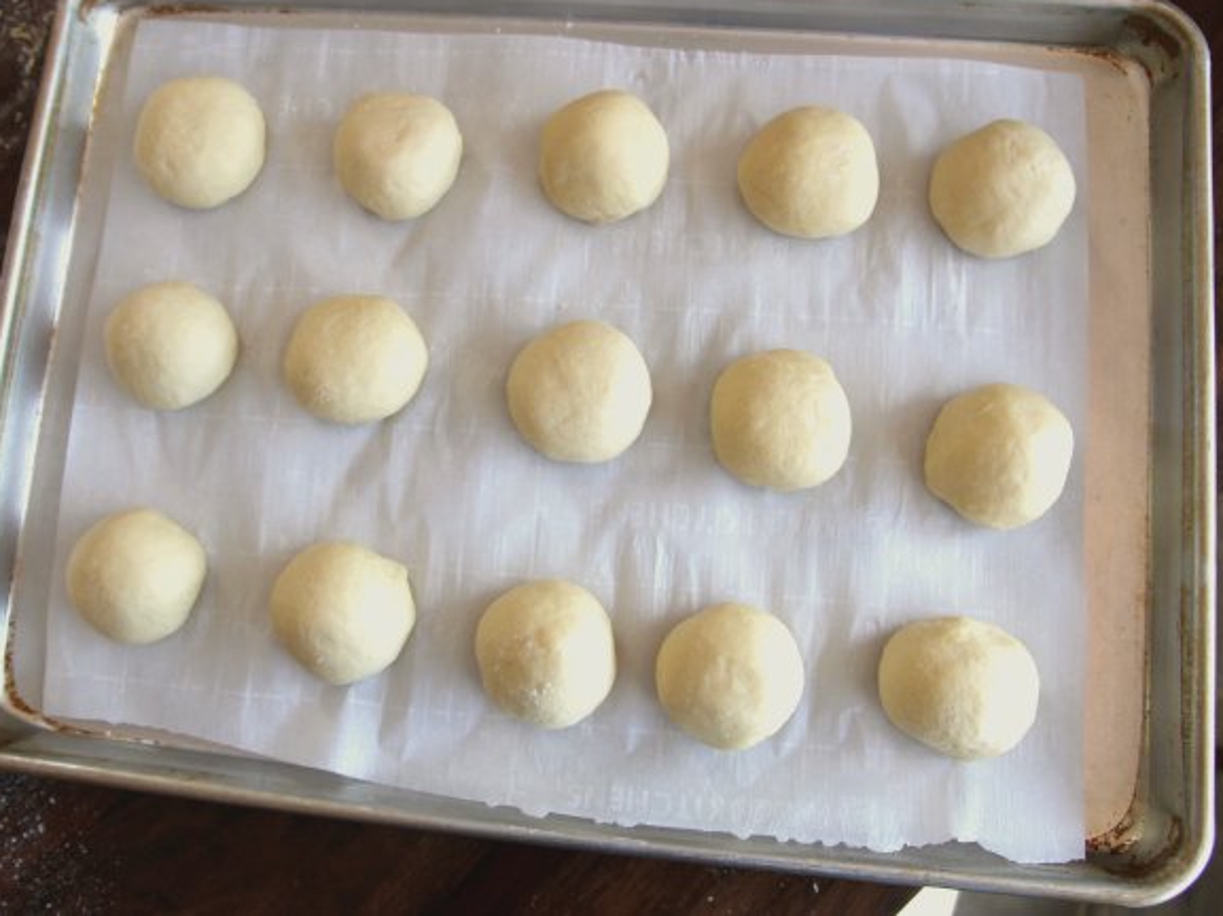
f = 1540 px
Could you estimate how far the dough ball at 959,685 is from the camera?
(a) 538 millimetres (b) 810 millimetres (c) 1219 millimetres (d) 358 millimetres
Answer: (a) 538 millimetres
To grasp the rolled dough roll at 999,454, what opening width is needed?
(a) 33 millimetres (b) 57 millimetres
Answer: (b) 57 millimetres
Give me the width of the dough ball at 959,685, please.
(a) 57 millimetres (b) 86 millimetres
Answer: (a) 57 millimetres
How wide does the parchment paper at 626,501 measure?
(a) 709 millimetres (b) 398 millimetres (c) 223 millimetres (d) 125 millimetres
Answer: (b) 398 millimetres
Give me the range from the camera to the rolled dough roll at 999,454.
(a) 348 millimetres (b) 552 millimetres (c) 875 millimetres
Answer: (b) 552 millimetres
